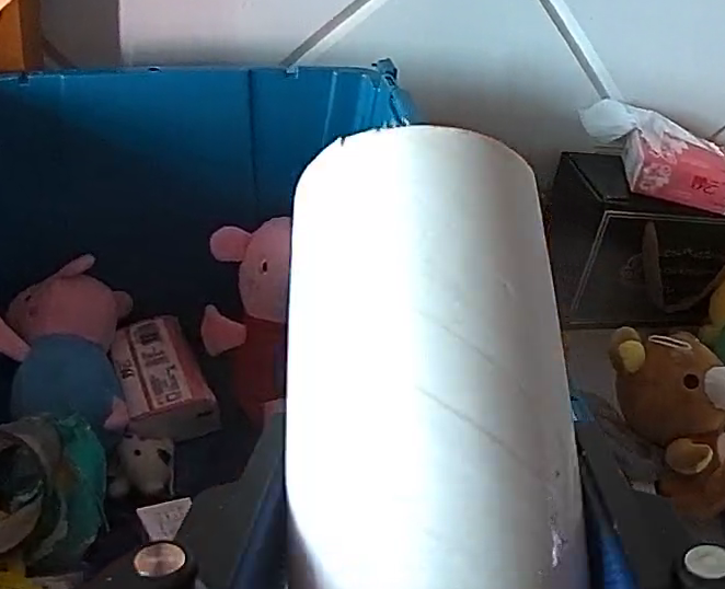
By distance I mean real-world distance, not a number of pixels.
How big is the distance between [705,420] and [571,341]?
0.780ft

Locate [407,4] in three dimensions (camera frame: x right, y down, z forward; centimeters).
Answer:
(4.2, -29.0, 63.2)

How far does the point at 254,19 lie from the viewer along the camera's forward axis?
62.0cm

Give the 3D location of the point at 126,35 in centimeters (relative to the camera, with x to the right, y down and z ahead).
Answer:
(-24.0, -25.3, 60.7)

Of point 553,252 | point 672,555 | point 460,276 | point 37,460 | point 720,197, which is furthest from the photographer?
point 553,252

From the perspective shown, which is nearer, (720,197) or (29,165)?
(29,165)

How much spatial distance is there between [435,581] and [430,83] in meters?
0.67

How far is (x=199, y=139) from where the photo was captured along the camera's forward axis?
559 millimetres

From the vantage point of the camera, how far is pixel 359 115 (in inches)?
22.21

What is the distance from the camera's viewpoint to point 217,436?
0.58 meters

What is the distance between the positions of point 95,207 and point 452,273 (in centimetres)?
54.4

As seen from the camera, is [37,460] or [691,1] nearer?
[37,460]

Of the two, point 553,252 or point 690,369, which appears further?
point 553,252

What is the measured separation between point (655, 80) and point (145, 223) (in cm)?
59.4

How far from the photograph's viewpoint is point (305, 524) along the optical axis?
9.3 cm

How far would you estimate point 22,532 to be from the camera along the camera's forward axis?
0.40 m

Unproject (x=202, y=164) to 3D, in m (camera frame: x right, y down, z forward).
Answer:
(-0.142, -0.112, 0.573)

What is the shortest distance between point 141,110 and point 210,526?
1.678ft

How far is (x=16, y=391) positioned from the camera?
496mm

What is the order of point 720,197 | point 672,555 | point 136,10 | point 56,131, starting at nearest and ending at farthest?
point 672,555, point 56,131, point 136,10, point 720,197

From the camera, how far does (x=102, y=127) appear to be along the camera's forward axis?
53.6 cm

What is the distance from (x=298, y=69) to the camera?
21.47 inches

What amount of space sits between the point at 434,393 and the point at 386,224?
0.03 m
